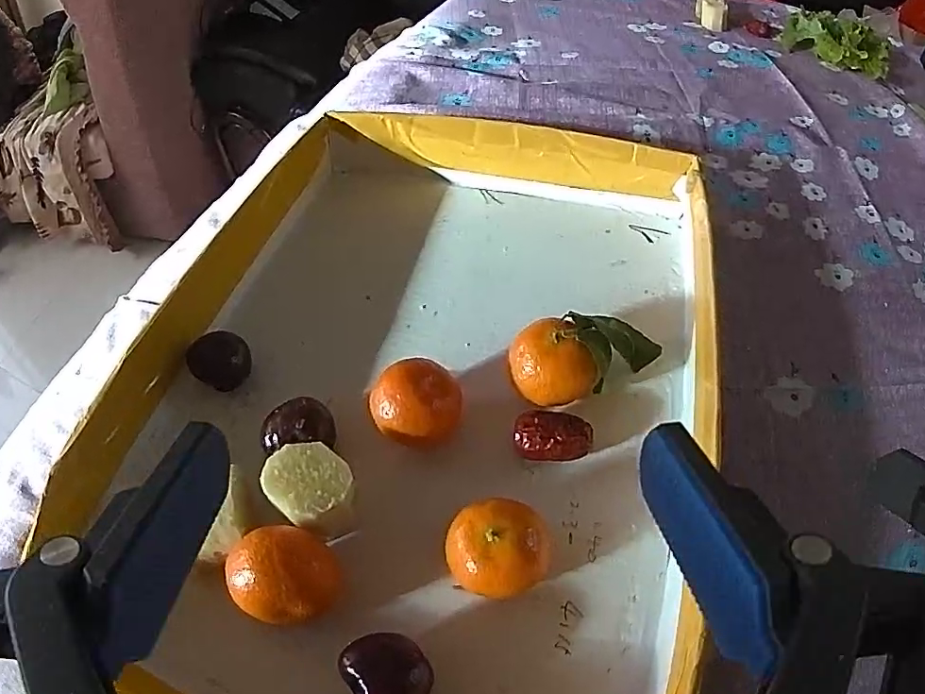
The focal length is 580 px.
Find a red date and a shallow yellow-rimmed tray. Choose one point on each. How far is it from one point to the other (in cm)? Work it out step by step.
Red date: at (552, 437), depth ≈ 20.7 cm
Shallow yellow-rimmed tray: at (516, 148), depth ≈ 32.9 cm
Offset across the image ≈ 13.2 cm
Depth offset = 32.9 − 20.7 = 12.2 cm
Straight-line distance = √(offset across the image² + depth offset²) = √(13.2² + 12.2²) = 18.0 cm
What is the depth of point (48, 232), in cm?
157.2
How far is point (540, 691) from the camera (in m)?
0.15
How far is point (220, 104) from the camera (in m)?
1.31
